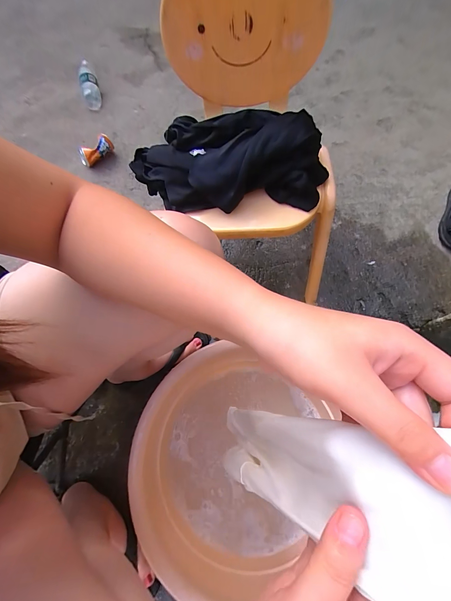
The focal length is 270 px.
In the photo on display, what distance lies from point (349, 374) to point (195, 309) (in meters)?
0.105

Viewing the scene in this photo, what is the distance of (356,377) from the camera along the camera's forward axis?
131mm

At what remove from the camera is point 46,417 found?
36.6 cm

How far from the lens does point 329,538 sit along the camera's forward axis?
141 millimetres

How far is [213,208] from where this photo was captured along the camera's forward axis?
487mm

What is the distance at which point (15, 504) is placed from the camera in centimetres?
31.7

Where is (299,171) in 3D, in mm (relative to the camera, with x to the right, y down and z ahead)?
(122, -212, 443)

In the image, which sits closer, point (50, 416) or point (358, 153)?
point (50, 416)

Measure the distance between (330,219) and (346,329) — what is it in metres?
0.430

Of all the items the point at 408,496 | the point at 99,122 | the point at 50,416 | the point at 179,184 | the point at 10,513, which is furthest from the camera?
the point at 99,122

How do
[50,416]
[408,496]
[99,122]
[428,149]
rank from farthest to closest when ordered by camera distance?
[99,122]
[428,149]
[50,416]
[408,496]

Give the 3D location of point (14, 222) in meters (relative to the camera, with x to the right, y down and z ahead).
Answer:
(-0.160, -0.059, 0.207)

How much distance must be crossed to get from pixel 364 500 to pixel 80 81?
4.044 feet

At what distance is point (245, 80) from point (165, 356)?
0.584 metres

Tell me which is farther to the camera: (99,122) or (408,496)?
(99,122)

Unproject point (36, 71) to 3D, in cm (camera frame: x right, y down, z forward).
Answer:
(-68.0, -82.5, 98.1)

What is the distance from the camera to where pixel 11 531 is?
287mm

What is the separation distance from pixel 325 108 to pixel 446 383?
1.043m

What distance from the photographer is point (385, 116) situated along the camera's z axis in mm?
829

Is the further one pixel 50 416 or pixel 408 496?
pixel 50 416

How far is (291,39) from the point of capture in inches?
17.36

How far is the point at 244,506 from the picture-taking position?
1.863 ft

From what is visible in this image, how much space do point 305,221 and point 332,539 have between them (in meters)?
0.431
